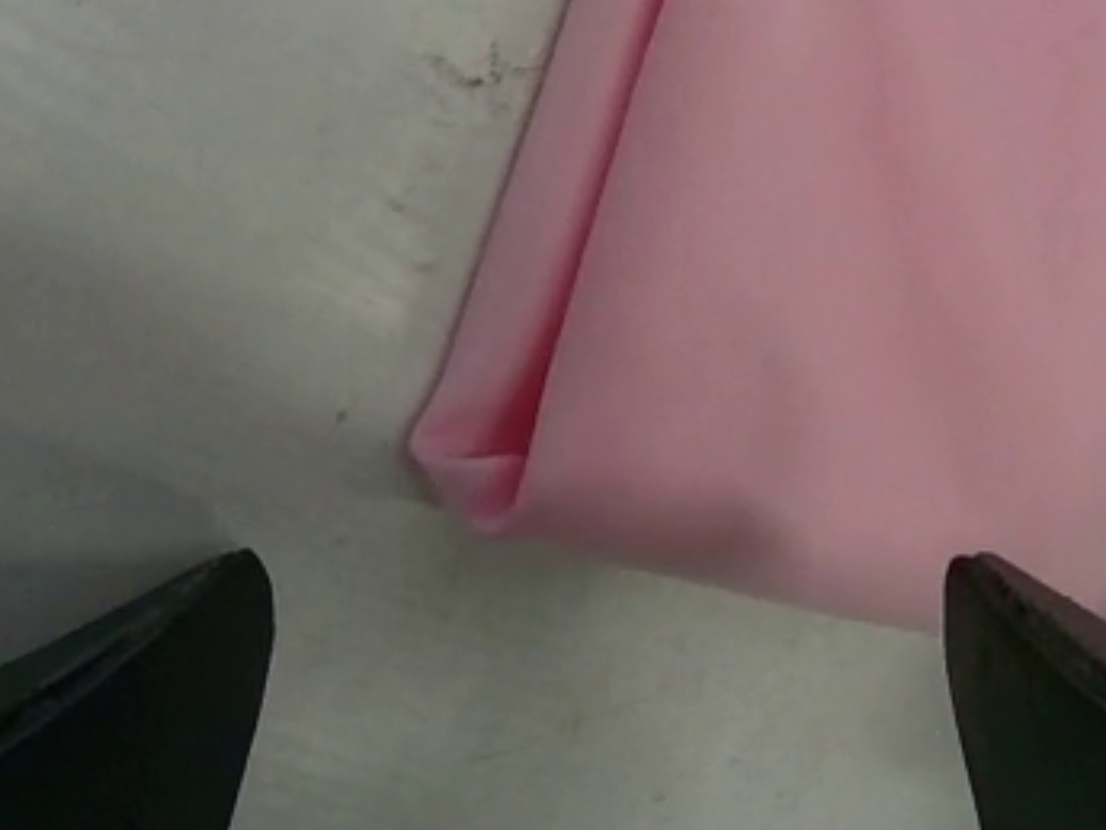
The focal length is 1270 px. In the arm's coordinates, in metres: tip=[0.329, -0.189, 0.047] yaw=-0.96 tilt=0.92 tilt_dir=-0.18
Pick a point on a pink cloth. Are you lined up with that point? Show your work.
Pink cloth: at (988, 14)
Spot straight below the gripper: (515, 533)
Error right in the picture ≈ 0.081 m
Error up in the picture ≈ 0.065 m
Picture right, in the arm's axes = (cos(yaw), sin(yaw)) = (cos(-0.96), sin(-0.96)) = (0.574, -0.819)
Picture up, in the arm's axes = (-sin(yaw), cos(yaw)) = (0.819, 0.574)
Move = error right * picture right + error up * picture up = 0.081 * (0.574, -0.819) + 0.065 * (0.819, 0.574) = (0.100, -0.029) m
Goal = tip + move = (0.329, -0.189) + (0.100, -0.029) = (0.429, -0.218) m
Distance to move = sqrt(0.100^2 + (-0.029)^2) = 0.104 m
Lined up (within 0.02 m)? 0.104 >= 0.02, so no
